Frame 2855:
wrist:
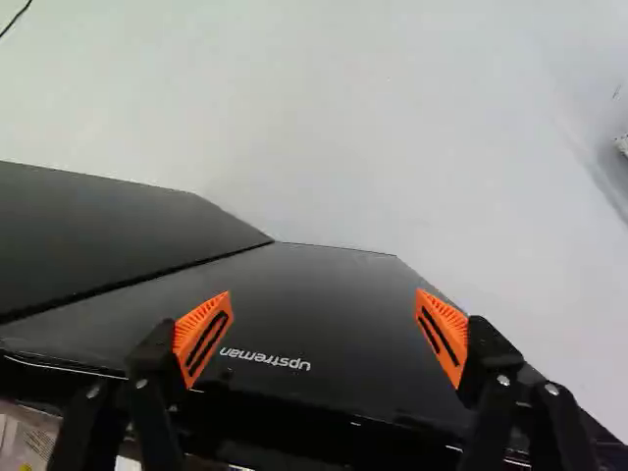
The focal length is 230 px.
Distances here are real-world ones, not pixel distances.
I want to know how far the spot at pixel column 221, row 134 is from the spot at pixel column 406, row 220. Around 78.7 cm
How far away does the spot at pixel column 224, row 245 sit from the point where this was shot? Around 60.4 cm
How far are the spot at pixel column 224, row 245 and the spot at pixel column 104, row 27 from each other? Around 116.1 cm
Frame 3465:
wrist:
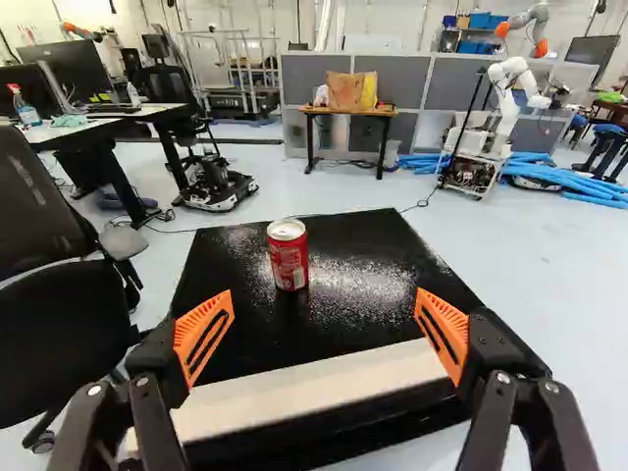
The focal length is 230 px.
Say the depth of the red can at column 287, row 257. Around 33.1 cm
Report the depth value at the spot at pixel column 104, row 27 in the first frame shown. Around 91.6 cm
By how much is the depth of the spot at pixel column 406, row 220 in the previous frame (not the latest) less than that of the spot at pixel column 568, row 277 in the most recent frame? 66.5 cm
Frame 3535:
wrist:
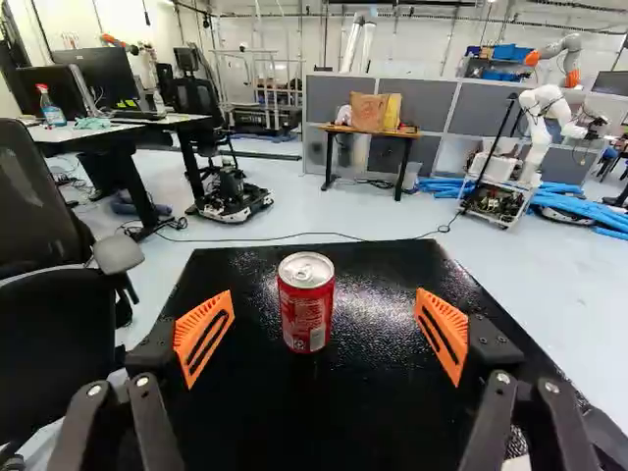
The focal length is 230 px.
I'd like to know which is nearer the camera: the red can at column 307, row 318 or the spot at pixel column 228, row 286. The red can at column 307, row 318
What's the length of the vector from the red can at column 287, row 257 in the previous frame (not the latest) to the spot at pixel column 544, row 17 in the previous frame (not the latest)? Around 402.4 cm
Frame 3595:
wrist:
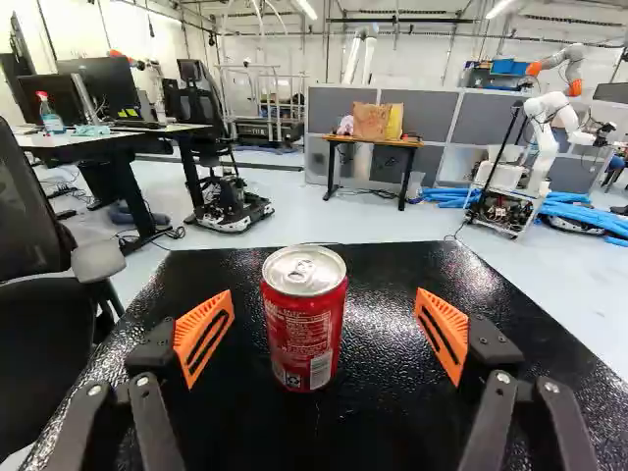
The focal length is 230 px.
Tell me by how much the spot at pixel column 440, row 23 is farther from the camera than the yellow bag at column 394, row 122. Around 325.0 cm
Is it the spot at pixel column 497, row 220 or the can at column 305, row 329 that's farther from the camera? The spot at pixel column 497, row 220
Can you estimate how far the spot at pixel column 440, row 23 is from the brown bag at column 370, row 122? Around 585.8 cm
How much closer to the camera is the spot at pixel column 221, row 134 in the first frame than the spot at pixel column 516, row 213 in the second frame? 131.9 cm
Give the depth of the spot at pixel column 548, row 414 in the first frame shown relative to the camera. Around 9.0 cm
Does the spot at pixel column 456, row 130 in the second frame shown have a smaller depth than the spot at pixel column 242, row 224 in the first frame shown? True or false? False
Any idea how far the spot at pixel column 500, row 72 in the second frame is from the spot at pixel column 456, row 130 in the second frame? Around 51.9 cm
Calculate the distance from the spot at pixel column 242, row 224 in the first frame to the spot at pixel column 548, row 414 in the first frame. Around 92.7 cm
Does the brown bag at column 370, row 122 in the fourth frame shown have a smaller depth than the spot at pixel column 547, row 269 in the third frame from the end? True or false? False
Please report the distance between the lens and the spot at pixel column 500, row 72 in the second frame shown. Around 188.5 cm
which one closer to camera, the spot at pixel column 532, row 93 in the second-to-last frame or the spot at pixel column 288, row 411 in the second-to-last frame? The spot at pixel column 288, row 411 in the second-to-last frame
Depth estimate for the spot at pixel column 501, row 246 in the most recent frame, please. Around 206.5 cm
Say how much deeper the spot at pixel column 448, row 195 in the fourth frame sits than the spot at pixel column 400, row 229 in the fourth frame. Around 56.5 cm
